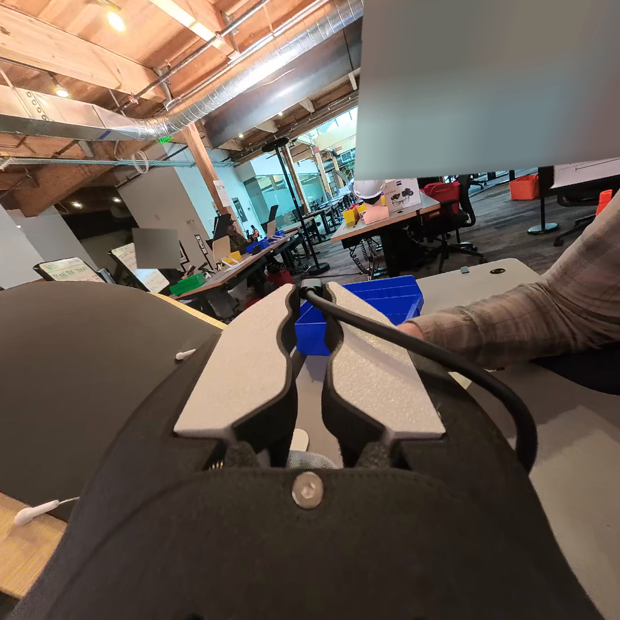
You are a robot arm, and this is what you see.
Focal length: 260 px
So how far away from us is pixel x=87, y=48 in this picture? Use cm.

approximately 284.2 cm

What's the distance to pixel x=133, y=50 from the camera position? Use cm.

approximately 323.2 cm

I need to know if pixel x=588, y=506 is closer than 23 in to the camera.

yes

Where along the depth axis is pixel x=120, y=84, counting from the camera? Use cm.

approximately 314.1 cm

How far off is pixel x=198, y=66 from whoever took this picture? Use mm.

approximately 3601 mm

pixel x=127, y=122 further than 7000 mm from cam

no

